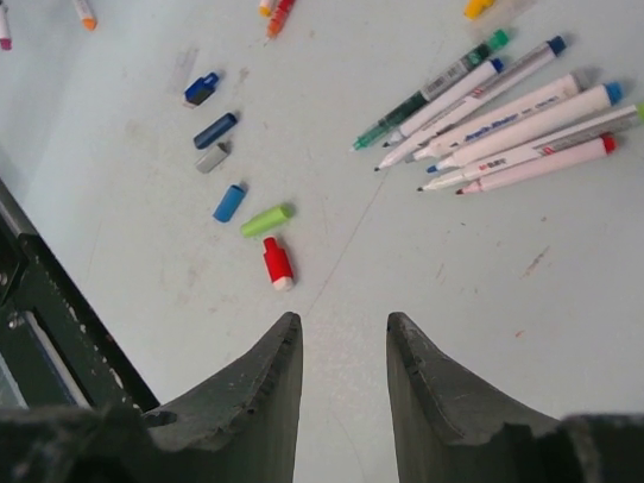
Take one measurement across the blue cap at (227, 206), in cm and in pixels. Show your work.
Actual span: about 3.2 cm
Endpoints: (220, 220), (239, 186)
Apparent span = sqrt((239 - 220)^2 + (220 - 186)^2) = 39 px
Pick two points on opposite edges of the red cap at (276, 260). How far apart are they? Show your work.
Actual span: about 4.1 cm
Endpoints: (269, 237), (285, 289)
Apparent span = sqrt((285 - 269)^2 + (289 - 237)^2) = 54 px
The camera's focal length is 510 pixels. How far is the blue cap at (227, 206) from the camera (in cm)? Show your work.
Depth = focal length * actual span / apparent span = 510 * 3.2 / 39 = 41.8 cm
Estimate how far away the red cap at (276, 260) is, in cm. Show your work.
Depth = focal length * actual span / apparent span = 510 * 4.1 / 54 = 38.7 cm
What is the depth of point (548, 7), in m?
0.295
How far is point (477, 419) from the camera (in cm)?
7.4
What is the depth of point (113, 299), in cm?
48.4
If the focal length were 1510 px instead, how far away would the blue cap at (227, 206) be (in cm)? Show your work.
Depth = focal length * actual span / apparent span = 1510 * 3.2 / 39 = 123.9 cm
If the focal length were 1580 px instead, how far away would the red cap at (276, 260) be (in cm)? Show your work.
Depth = focal length * actual span / apparent span = 1580 * 4.1 / 54 = 120.0 cm
